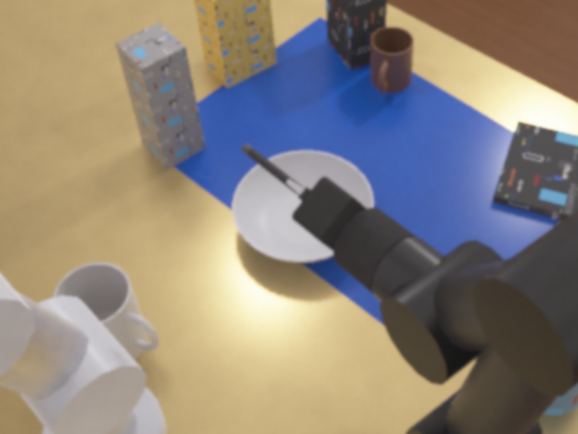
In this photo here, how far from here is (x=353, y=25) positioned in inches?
55.18

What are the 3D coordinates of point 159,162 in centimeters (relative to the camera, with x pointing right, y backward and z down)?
(-19.2, -137.5, -8.3)

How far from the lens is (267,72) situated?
148.2 cm

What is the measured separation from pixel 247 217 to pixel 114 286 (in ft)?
0.684

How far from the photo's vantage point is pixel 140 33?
4.091 ft

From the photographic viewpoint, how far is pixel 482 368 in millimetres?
698

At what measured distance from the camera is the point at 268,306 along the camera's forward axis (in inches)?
47.46

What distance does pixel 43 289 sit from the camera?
4.092ft

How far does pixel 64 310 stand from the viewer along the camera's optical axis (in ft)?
3.147

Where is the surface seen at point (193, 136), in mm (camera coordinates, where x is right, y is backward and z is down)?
(-139, -1352, -120)

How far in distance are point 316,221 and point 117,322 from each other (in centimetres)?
36.2

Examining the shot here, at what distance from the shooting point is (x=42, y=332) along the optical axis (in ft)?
2.796

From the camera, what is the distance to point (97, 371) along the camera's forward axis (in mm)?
906

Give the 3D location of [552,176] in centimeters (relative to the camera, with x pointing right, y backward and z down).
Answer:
(38.6, -129.1, -5.9)
